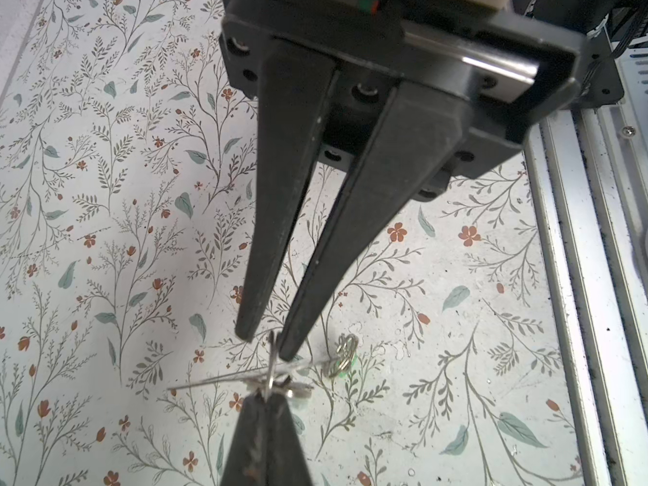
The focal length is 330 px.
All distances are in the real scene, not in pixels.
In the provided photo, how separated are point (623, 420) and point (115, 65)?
2.146 feet

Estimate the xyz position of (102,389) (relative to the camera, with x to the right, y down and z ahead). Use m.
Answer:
(-0.226, 0.140, 0.304)

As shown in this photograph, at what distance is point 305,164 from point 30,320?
16.51 inches

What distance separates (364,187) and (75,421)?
377 millimetres

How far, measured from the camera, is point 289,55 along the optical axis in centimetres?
8.4

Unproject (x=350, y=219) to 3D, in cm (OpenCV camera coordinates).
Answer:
(0.6, -0.6, 9.1)

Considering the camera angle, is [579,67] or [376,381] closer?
[579,67]

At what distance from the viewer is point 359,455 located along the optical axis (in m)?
0.288

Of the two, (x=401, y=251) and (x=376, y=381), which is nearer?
(x=376, y=381)

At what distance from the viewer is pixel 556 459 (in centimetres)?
28.7

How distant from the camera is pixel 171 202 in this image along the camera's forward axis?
1.179ft

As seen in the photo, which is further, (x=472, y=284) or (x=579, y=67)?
(x=472, y=284)

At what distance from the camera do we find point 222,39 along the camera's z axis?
0.306ft

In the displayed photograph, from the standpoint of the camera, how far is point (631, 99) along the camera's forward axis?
0.366 m

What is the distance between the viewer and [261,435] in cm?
7.5

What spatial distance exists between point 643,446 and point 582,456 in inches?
1.55

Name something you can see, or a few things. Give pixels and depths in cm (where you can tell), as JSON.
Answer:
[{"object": "green tag", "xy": [335, 372], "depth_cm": 30.5}, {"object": "keyring", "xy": [271, 374]}]

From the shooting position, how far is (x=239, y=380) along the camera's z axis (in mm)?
302
